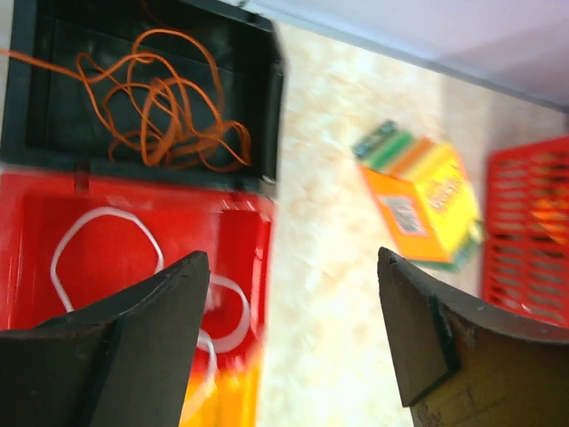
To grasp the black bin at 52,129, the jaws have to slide left.
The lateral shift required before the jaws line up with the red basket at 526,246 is 307 millimetres right.
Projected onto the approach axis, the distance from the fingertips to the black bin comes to 116 millimetres.
